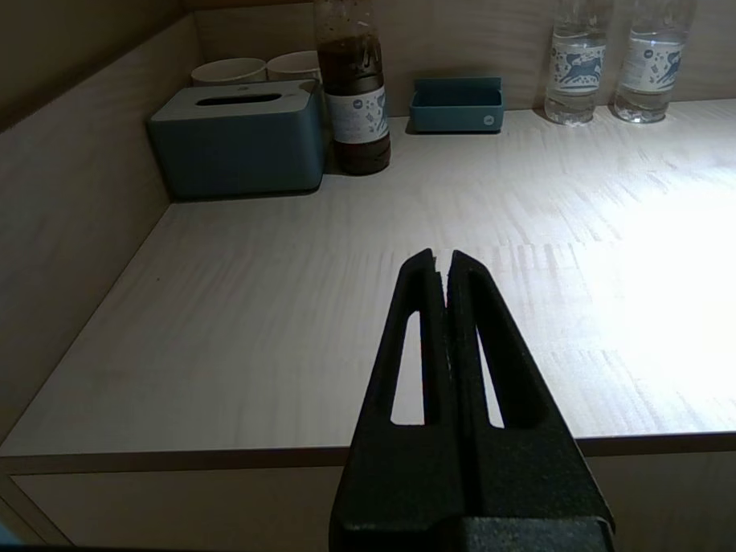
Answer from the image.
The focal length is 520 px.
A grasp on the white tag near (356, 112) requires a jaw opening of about 5.9 centimeters.
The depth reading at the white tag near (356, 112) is 53.9 centimeters.
